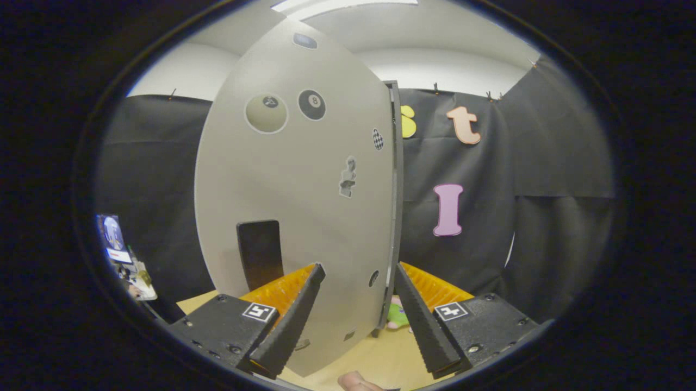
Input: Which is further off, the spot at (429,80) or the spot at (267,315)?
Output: spot at (429,80)
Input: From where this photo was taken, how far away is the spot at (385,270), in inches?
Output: 16.0
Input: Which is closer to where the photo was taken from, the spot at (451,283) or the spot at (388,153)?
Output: spot at (388,153)
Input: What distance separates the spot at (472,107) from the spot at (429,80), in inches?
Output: 13.9
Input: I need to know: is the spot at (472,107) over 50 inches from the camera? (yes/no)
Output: No.
